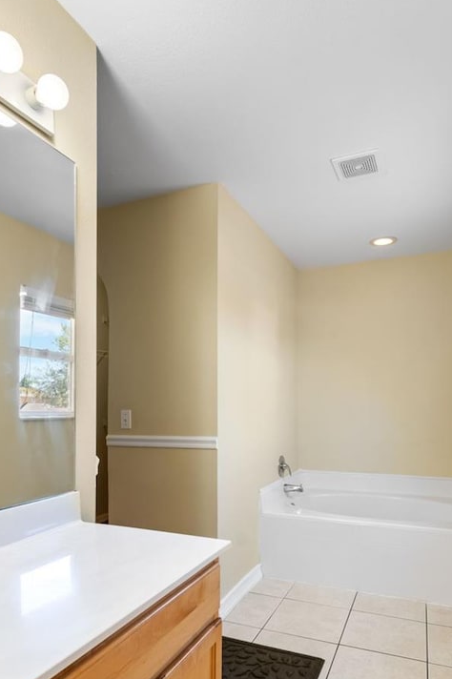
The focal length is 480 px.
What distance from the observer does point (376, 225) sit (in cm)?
340

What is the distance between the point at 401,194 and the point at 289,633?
99.8 inches

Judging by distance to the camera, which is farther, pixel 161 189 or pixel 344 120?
pixel 161 189

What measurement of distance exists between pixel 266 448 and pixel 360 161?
201 centimetres

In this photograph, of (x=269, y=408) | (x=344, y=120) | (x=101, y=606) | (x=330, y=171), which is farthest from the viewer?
(x=269, y=408)

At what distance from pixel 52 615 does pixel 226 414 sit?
1.93 metres

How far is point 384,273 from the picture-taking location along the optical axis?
4.20 m

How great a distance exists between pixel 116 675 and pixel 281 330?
10.7 ft

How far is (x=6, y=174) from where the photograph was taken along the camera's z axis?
1.34 metres

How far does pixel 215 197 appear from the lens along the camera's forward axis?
2749 millimetres

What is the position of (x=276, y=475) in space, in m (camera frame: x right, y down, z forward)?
(0.38, 1.04, 3.63)

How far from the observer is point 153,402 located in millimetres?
2812

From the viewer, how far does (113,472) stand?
290 cm

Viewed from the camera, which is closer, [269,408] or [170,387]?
[170,387]

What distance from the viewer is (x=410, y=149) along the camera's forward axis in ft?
7.83

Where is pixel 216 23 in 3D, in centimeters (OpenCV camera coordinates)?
(-3, -105, 161)

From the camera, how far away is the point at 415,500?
3.73 m

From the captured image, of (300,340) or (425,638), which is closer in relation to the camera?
(425,638)

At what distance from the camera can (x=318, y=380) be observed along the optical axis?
4.34 metres

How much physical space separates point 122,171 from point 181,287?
70 centimetres

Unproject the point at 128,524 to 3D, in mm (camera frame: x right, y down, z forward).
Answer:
(-585, 1110, 2817)

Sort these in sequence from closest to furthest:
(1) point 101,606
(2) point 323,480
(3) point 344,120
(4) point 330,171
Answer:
(1) point 101,606, (3) point 344,120, (4) point 330,171, (2) point 323,480

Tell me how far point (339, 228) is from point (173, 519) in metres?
2.27
